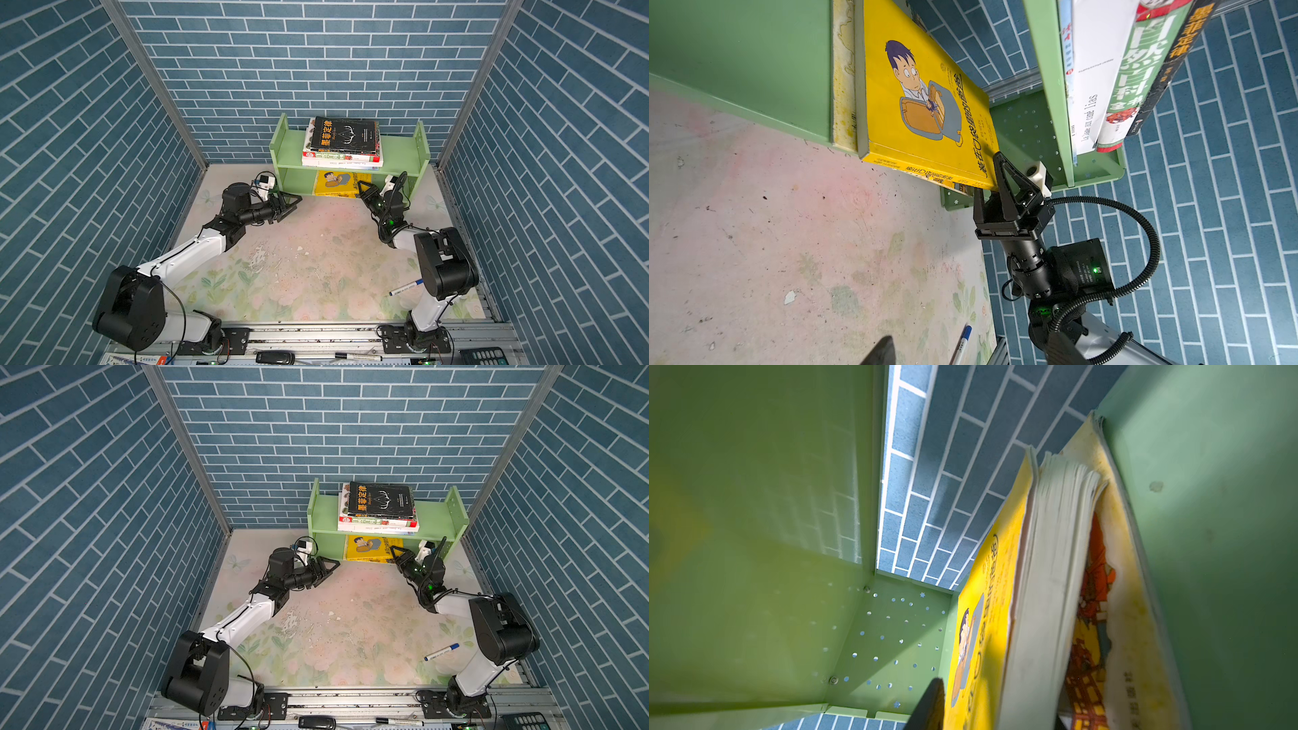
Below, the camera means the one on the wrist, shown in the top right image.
Compared with the jaws, the yellow cartoon-man book at pixel (926, 88) is off to the left.
To face the yellow cartoon-man book at pixel (926, 88) head-on, the arm should shift in its camera frame up.
The gripper's remaining advance to be level with the white book at pixel (1093, 77) is 10cm.
The yellow cartoon-man book at pixel (926, 88) has a depth from the camera of 24cm.
